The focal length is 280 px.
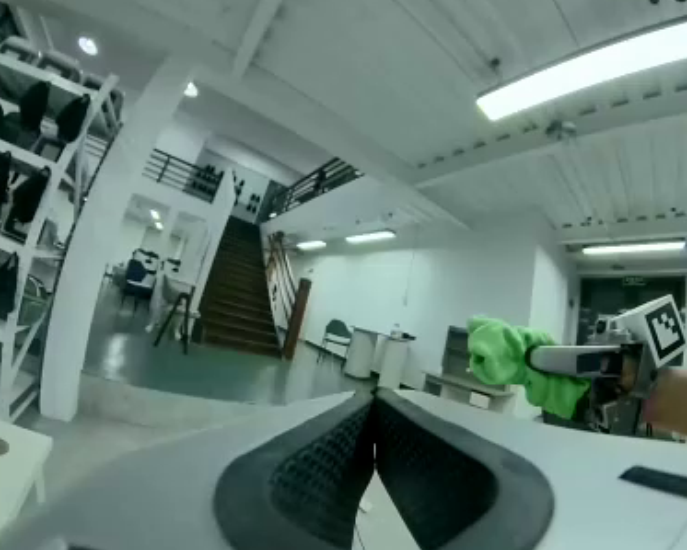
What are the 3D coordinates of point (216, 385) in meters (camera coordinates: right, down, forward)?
(-1.112, 0.974, 2.280)

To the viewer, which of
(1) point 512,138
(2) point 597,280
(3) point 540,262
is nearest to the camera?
(1) point 512,138

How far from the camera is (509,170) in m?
2.31

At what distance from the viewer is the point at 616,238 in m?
2.45

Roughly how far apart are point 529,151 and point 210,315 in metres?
4.16

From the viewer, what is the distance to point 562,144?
1544 millimetres

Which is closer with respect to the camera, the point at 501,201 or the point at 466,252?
the point at 501,201

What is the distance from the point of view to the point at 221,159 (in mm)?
7055

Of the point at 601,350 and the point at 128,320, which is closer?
the point at 601,350

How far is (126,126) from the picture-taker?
1441 mm

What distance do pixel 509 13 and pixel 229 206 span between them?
3745 mm

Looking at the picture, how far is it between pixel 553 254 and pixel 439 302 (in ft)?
5.38

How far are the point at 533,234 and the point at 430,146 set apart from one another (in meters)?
1.59

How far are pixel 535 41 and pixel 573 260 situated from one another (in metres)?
3.84

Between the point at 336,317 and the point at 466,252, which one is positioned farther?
the point at 336,317

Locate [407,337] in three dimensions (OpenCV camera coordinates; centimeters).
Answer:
(85.0, 84.5, 361.3)

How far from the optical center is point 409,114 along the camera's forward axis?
2.04 metres

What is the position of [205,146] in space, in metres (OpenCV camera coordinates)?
(-3.841, -3.457, 6.761)

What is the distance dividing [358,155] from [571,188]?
2207 mm

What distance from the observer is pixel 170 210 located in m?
6.02

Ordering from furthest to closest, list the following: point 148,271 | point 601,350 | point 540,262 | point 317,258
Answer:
point 317,258 → point 148,271 → point 540,262 → point 601,350

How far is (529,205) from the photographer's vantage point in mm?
2765

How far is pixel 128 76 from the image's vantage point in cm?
214.2
